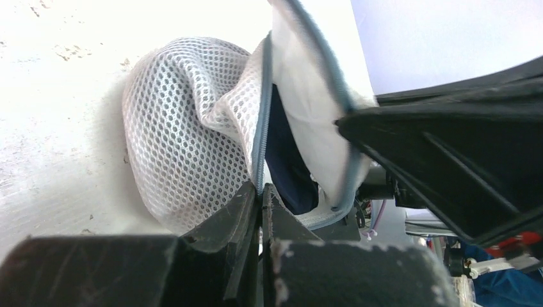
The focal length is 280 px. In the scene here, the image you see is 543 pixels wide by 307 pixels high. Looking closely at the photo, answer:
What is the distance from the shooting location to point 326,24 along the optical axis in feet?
0.416

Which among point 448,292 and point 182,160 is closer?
point 448,292

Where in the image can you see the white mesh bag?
[186,135]

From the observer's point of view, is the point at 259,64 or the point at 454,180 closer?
the point at 454,180

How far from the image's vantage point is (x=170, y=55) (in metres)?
0.169

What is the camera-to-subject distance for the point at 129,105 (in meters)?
0.166

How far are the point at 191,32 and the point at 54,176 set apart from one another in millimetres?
173

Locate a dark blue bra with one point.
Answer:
(284, 160)

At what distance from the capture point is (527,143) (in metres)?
0.102

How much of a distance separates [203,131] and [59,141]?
93 mm

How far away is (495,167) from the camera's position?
0.364ft

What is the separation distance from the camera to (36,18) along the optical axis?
17.1 cm

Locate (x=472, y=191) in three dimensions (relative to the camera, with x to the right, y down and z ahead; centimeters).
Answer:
(8.8, 1.5, 11.9)

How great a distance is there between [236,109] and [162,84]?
5.7 cm

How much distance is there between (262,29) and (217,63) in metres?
0.207

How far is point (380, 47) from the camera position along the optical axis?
69.5 centimetres

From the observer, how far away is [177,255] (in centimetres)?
3.6

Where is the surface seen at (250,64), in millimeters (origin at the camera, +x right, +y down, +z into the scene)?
(-11, -53, 158)

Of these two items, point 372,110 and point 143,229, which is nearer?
point 372,110
